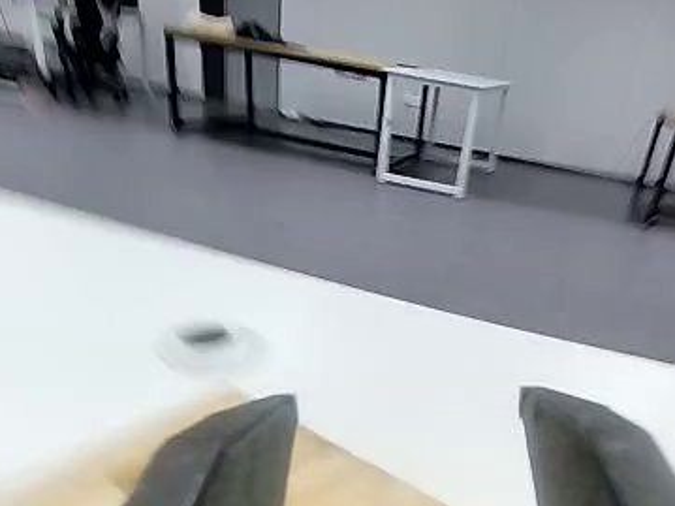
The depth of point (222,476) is 7 centimetres.
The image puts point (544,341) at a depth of 37 centimetres.
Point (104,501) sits 20 centimetres from the camera.
